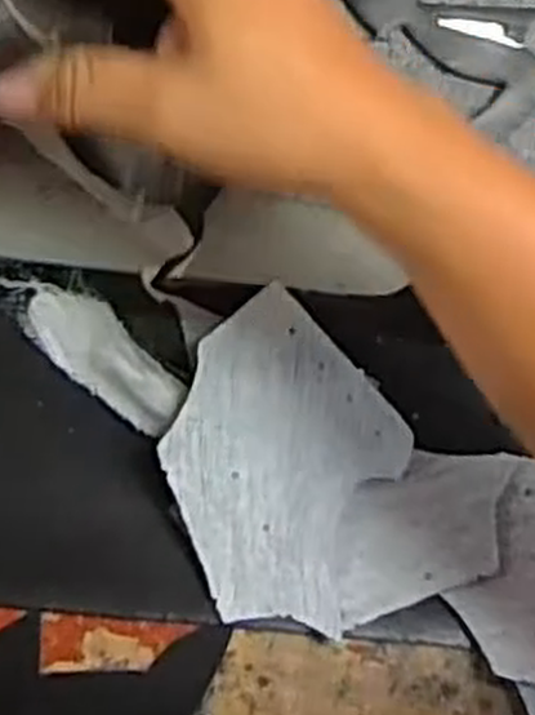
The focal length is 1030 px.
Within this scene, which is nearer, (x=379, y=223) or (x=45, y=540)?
(x=379, y=223)

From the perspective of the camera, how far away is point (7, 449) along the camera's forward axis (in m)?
0.448

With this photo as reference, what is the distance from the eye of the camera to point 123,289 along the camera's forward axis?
447 mm

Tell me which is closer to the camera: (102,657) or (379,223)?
(379,223)

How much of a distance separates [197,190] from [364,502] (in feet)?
0.490

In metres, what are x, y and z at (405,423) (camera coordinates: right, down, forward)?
(0.059, 0.027, 0.447)

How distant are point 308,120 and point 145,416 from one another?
0.588 feet

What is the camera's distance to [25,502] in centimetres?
45.0

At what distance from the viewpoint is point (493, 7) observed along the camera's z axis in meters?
0.422

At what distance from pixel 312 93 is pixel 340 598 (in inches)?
8.74

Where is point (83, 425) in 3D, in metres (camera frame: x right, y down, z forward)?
(-0.080, 0.028, 0.456)

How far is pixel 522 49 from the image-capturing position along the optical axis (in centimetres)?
42.1

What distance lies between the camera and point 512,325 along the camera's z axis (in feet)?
1.048

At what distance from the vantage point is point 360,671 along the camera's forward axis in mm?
444

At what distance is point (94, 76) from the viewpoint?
12.33 inches

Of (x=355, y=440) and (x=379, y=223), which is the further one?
(x=355, y=440)

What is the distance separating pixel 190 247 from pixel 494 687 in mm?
220

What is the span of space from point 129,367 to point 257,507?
0.257 feet

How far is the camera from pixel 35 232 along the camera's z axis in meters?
0.410

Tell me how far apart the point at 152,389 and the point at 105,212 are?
7.7cm

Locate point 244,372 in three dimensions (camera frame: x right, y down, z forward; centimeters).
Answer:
(-0.9, 0.5, 42.7)
